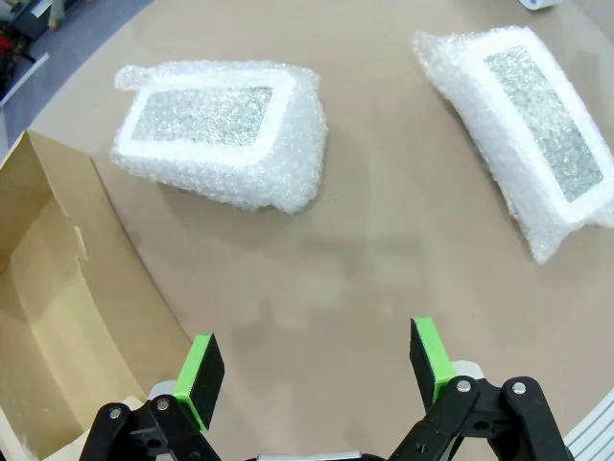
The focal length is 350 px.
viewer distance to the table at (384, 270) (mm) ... 241
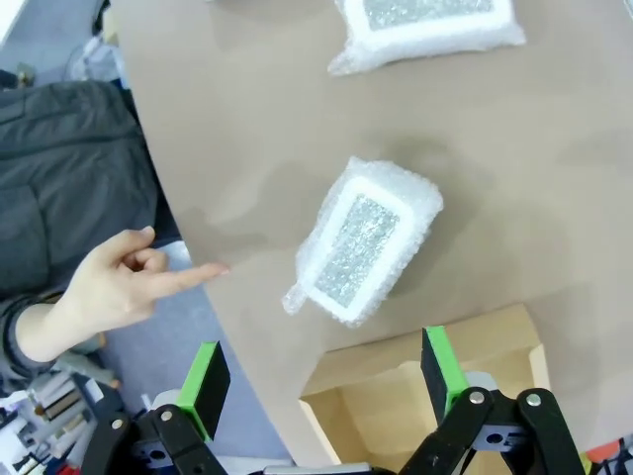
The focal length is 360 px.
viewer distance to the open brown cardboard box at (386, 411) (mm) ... 418
